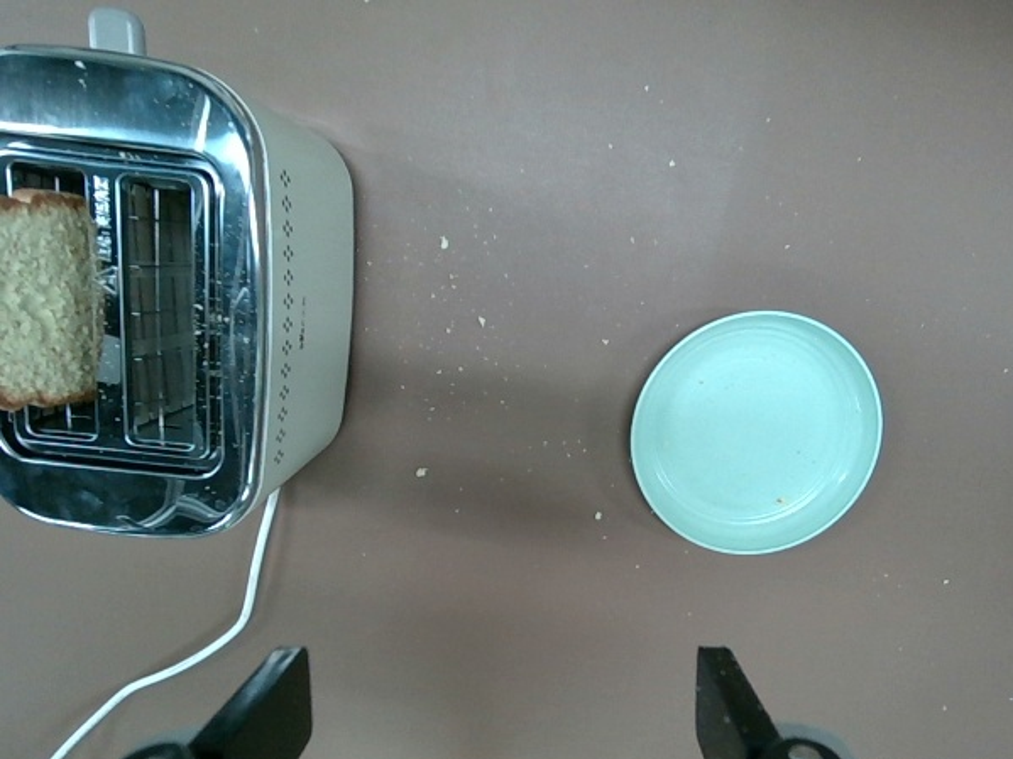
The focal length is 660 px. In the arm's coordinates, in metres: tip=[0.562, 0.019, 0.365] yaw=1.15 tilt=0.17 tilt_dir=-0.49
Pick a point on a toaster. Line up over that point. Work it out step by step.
Toaster: pixel (220, 203)
Spot straight below the gripper: (537, 374)
Error right in the picture ≈ -0.149 m
Error up in the picture ≈ 0.124 m
Picture right, in the arm's axes = (cos(yaw), sin(yaw)) = (cos(1.15), sin(1.15)) = (0.408, 0.913)
Picture up, in the arm's axes = (-sin(yaw), cos(yaw)) = (-0.913, 0.408)
Move = error right * picture right + error up * picture up = -0.149 * (0.408, 0.913) + 0.124 * (-0.913, 0.408) = (-0.174, -0.085) m
Goal = tip + move = (0.562, 0.019) + (-0.174, -0.085) = (0.388, -0.066) m
Distance to move = sqrt((-0.174)^2 + (-0.085)^2) = 0.194 m
Lined up before moving (within 0.02 m)? 0.194 >= 0.02, so no
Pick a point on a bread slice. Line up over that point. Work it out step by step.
Bread slice: pixel (51, 291)
Spot straight below the gripper: (537, 374)
Error right in the picture ≈ -0.235 m
Error up in the picture ≈ 0.084 m
Picture right, in the arm's axes = (cos(yaw), sin(yaw)) = (cos(1.15), sin(1.15)) = (0.408, 0.913)
Picture up, in the arm's axes = (-sin(yaw), cos(yaw)) = (-0.913, 0.408)
Move = error right * picture right + error up * picture up = -0.235 * (0.408, 0.913) + 0.084 * (-0.913, 0.408) = (-0.173, -0.180) m
Goal = tip + move = (0.562, 0.019) + (-0.173, -0.180) = (0.389, -0.161) m
Distance to move = sqrt((-0.173)^2 + (-0.180)^2) = 0.250 m
Lined up before moving (within 0.02 m)? 0.250 >= 0.02, so no
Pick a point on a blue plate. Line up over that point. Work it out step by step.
Blue plate: pixel (756, 423)
Spot straight below the gripper: (537, 374)
Error right in the picture ≈ 0.175 m
Error up in the picture ≈ -0.044 m
Picture right, in the arm's axes = (cos(yaw), sin(yaw)) = (cos(1.15), sin(1.15)) = (0.408, 0.913)
Picture up, in the arm's axes = (-sin(yaw), cos(yaw)) = (-0.913, 0.408)
Move = error right * picture right + error up * picture up = 0.175 * (0.408, 0.913) + (-0.044) * (-0.913, 0.408) = (0.112, 0.142) m
Goal = tip + move = (0.562, 0.019) + (0.112, 0.142) = (0.674, 0.161) m
Distance to move = sqrt(0.112^2 + 0.142^2) = 0.181 m
Lined up before moving (within 0.02 m)? 0.181 >= 0.02, so no
